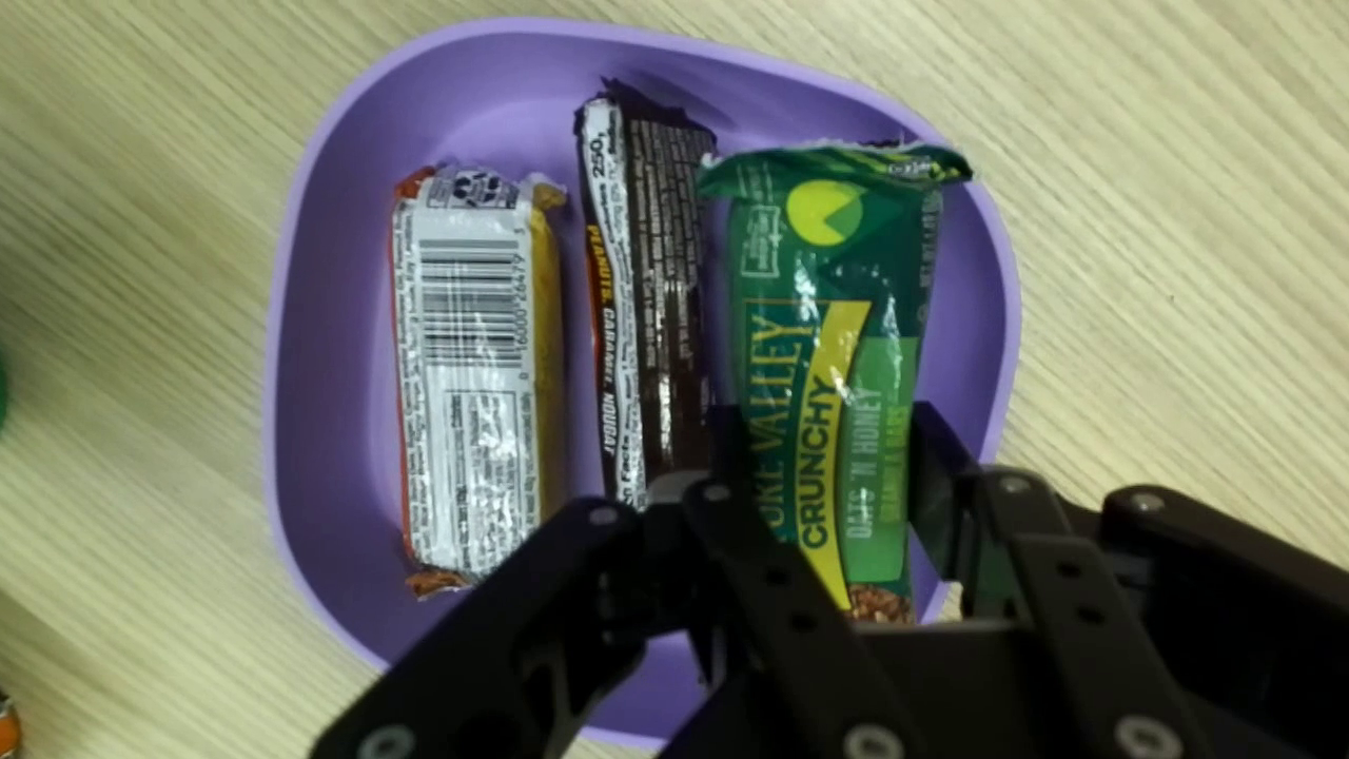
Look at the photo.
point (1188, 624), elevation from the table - 4 inches
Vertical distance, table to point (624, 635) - 4 inches
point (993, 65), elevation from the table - 0 inches
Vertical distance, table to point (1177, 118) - 0 inches
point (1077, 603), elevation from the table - 5 inches
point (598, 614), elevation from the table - 5 inches
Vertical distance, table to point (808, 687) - 6 inches
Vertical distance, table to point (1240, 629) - 5 inches
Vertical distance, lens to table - 9 inches
